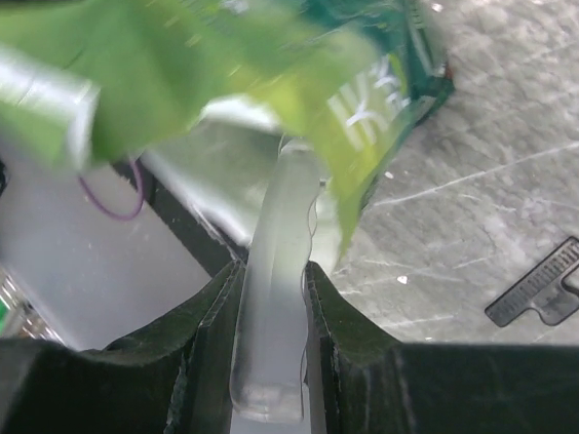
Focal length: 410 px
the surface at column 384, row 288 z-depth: 415 millimeters
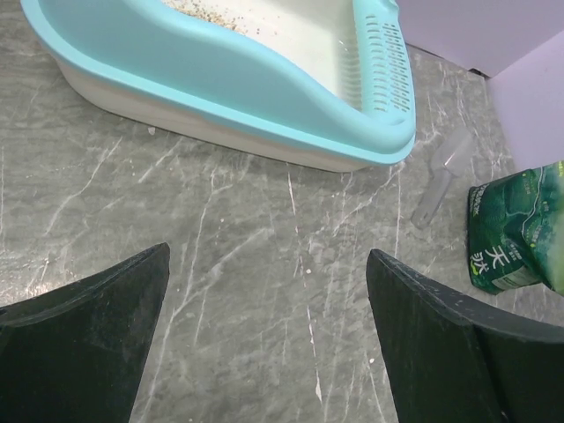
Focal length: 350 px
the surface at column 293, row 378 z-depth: 391 millimeters
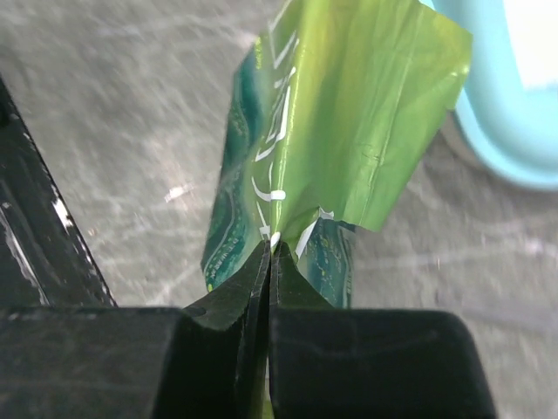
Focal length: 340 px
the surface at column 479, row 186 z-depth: 370 millimeters
